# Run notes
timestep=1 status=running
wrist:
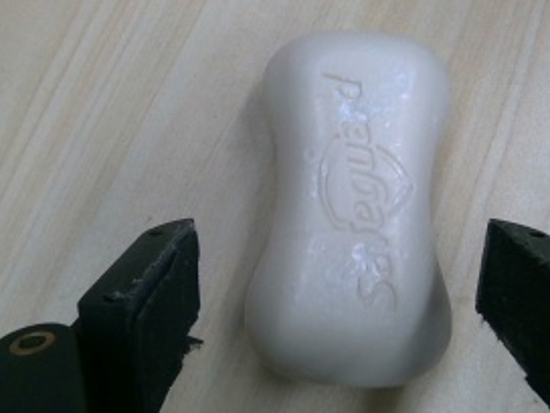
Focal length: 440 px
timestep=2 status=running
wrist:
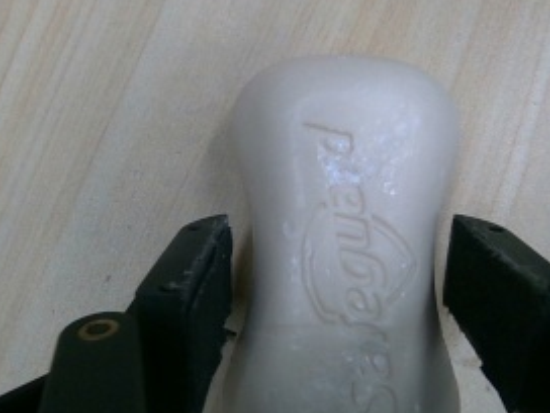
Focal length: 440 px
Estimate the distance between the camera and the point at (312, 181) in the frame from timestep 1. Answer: 10.6 cm.
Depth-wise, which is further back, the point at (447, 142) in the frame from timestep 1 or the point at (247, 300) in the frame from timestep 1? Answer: The point at (447, 142) in the frame from timestep 1.
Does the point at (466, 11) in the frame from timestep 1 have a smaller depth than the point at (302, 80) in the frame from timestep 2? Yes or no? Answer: No.
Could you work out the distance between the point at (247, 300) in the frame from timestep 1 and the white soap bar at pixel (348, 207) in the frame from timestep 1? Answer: 3.5 cm.
